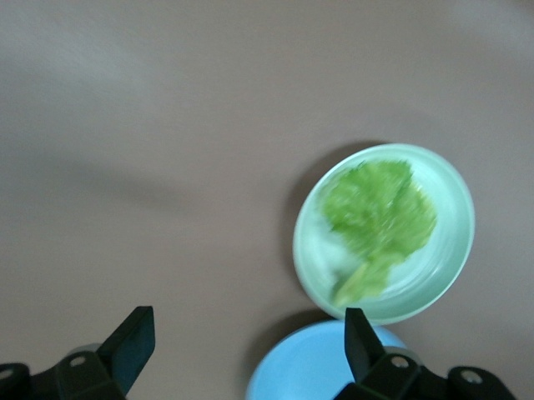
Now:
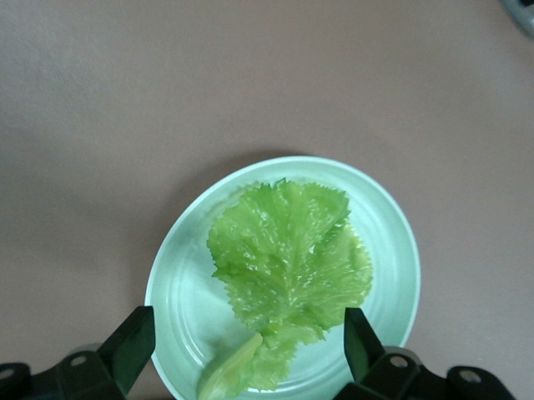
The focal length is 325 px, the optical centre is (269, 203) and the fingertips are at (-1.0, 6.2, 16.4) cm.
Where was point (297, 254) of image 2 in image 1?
[380, 208]
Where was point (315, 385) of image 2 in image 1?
[407, 292]
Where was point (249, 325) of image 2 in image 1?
[358, 258]
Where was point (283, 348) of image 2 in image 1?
[382, 269]
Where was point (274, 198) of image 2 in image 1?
[360, 176]
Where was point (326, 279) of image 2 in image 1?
[403, 222]
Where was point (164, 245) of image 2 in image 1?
[298, 220]
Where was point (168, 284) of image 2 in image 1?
[303, 242]
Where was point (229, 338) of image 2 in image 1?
[346, 267]
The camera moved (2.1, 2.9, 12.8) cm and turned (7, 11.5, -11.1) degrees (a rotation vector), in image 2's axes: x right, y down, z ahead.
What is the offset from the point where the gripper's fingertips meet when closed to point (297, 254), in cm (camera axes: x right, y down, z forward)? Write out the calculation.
Same point in image 1: (380, 208)
Lens distortion: small
Corrected for the turn = (380, 208) rotated by (-7, -11.5, 11.1) degrees = (306, 261)
Disparity in x = 306 - 297 = 9 px, too small to triangulate
Estimated depth ≈ 21.9 cm
Right of the camera = (x - centre x) × depth / focal length = (297 - 269) × 21.9 / 325 = 1.9 cm
Down from the camera = (y - centre y) × depth / focal length = (254 - 203) × 21.9 / 325 = 3.4 cm
From the fingertips = (right, down, depth) - fingertips = (1.9, 3.4, 21.9) - (-1.0, 6.2, 16.4) = (2.9, -2.8, 5.5) cm
Between the fingers? no
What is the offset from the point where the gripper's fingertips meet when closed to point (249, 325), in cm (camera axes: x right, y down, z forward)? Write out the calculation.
Same point in image 1: (358, 258)
Lens distortion: small
Corrected for the turn = (358, 258) rotated by (-7, -11.5, 11.1) degrees = (277, 307)
Disparity in x = 277 - 249 = 28 px
Pixels from centre = 277 - 269 = 8 px
Depth = (focal length × move right - pixels from centre × move ahead) / disparity = (325 × 2.1 - 8 × 12.8) / 28 = (682.5 - 102.4) / 28 = 580.1 / 28 = 20.7 cm
Right of the camera = (x - centre x) × depth / focal length = (249 - 269) × 20.7 / 325 = -1.3 cm
Down from the camera = (y - centre y) × depth / focal length = (325 - 203) × 20.7 / 325 = 7.8 cm
From the fingertips = (right, down, depth) - fingertips = (-1.3, 7.8, 20.7) - (-1.0, 6.2, 16.4) = (-0.3, 1.6, 4.3) cm
Between the fingers? no
